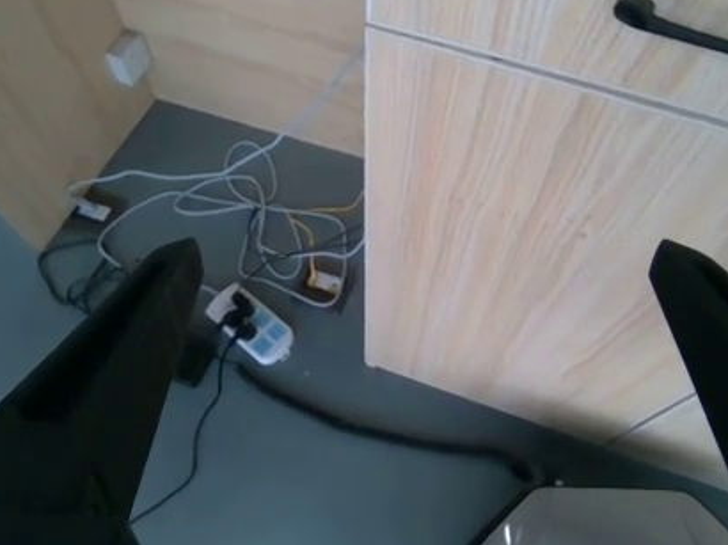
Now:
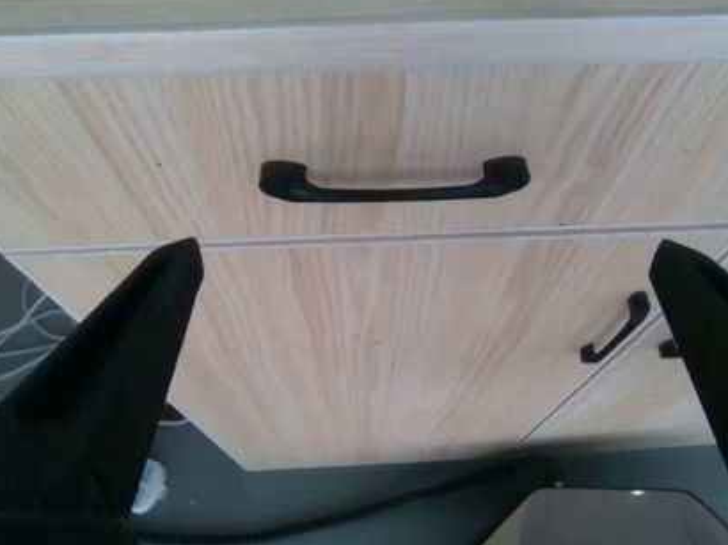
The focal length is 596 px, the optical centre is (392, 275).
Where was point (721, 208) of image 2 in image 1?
out of view
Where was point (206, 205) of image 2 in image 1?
[551, 20]
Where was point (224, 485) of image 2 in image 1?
[340, 369]
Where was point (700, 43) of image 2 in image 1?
out of view
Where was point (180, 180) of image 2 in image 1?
out of view
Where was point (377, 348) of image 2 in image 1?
[578, 243]
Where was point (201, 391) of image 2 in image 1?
[399, 240]
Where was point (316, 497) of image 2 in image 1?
[416, 412]
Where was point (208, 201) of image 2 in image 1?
[556, 17]
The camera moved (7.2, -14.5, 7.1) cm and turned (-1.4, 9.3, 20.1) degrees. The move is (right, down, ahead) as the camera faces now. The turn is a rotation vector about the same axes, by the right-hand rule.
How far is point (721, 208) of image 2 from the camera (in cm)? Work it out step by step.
In image 1: out of view, so can't triangulate
Depth ≈ 34.2 cm
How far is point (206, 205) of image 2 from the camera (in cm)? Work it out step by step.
In image 1: (551, 20)
Lens distortion: small
Corrected for the turn = (551, 20) rotated by (1.4, -9.3, -20.1) degrees = (356, -15)
Disparity in y = -15 - 205 = -220 px
Pixels from centre = -15 - 275 = -290 px
Depth = (focal length × move down - pixels from centre × move ahead) / disparity = (596 × (-14.5) - (-290) × 7.1) / (-220) = (-8642 - (-2059)) / (-220) = -6583 / (-220) = 29.9 cm
